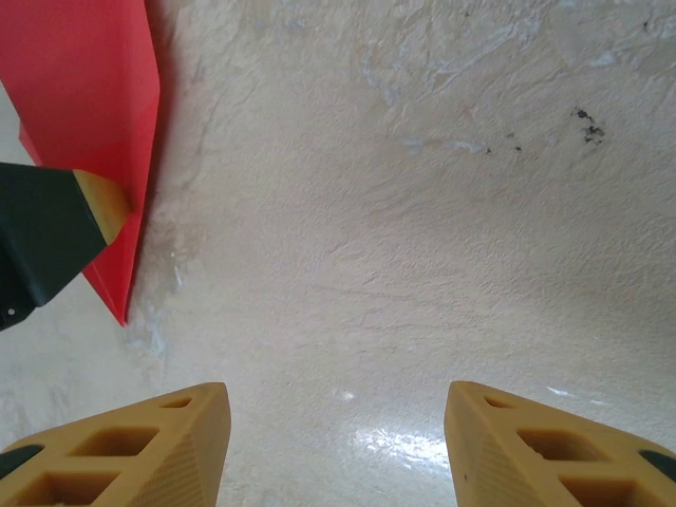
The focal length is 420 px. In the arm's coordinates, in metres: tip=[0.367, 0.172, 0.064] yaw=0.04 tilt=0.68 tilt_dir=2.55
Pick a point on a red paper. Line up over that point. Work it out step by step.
Red paper: at (78, 66)
Spot straight below the gripper: (426, 343)
Error right in the image ≈ -0.188 m
Error up in the image ≈ 0.122 m
Image right, in the arm's axes = (cos(yaw), sin(yaw)) = (cos(0.04), sin(0.04)) = (0.999, 0.040)
Image up, in the arm's axes = (-sin(yaw), cos(yaw)) = (-0.040, 0.999)
Move = error right · image right + error up · image up = -0.188 · (0.999, 0.040) + 0.122 · (-0.040, 0.999) = (-0.193, 0.114) m
Goal = tip + move = (0.367, 0.172) + (-0.193, 0.114) = (0.174, 0.286) m
Distance to move = √((-0.193)² + 0.114²) = 0.224 m
Lined up before the move (within 0.02 m)? 0.224 ≥ 0.02, so no
